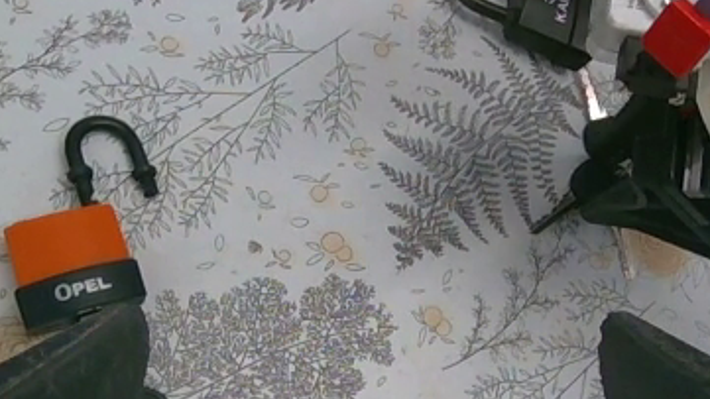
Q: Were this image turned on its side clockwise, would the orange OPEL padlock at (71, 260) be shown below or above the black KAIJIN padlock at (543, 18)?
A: above
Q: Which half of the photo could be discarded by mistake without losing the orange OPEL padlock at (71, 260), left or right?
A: right
